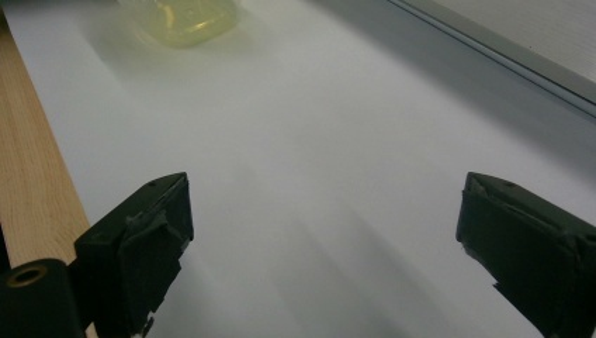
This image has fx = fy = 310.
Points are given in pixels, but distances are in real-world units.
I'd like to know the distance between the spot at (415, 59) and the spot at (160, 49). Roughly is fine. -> In the real scene, the spot at (415, 59) and the spot at (160, 49) are separated by 17 centimeters, point to point.
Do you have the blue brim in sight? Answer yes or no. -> no
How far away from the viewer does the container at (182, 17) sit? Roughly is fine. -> The camera is separated from the container at (182, 17) by 23 centimeters.
